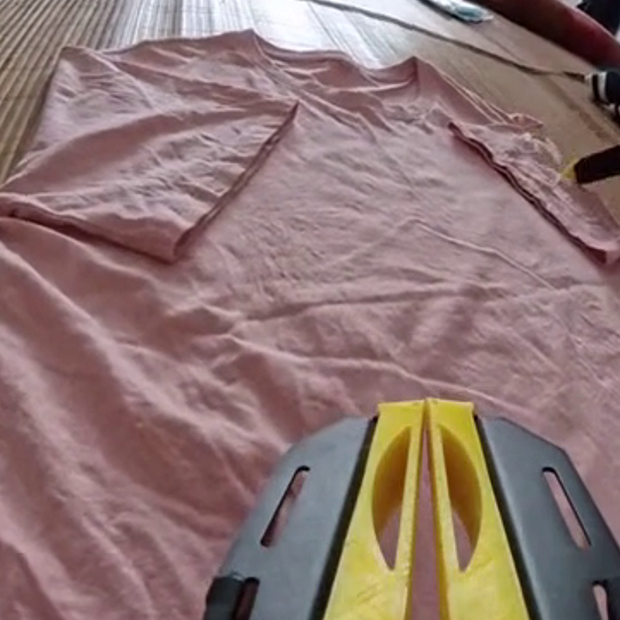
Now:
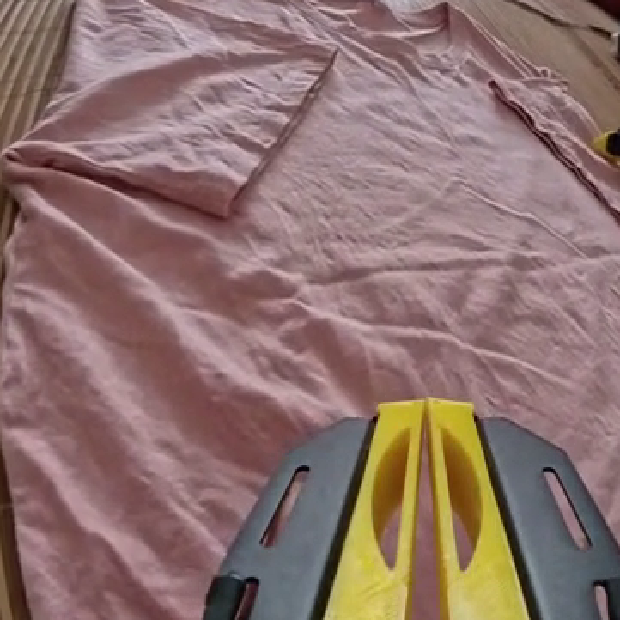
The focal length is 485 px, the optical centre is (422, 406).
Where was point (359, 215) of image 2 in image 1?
[306, 254]
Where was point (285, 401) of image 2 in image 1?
[209, 429]
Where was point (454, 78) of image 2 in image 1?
[419, 126]
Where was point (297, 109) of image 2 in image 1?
[253, 159]
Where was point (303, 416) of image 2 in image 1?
[226, 445]
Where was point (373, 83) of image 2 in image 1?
[333, 134]
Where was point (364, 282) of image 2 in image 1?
[304, 316]
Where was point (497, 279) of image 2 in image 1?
[448, 309]
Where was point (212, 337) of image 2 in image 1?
[144, 369]
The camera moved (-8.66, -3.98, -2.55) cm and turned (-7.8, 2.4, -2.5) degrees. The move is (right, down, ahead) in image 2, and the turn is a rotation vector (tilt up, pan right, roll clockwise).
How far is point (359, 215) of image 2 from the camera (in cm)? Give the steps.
In image 1: (306, 254)
Lens distortion: too large to triangulate
Estimated depth: about 59.7 cm
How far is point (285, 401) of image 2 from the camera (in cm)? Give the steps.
In image 1: (209, 429)
Lens distortion: too large to triangulate
Estimated depth: about 43.7 cm
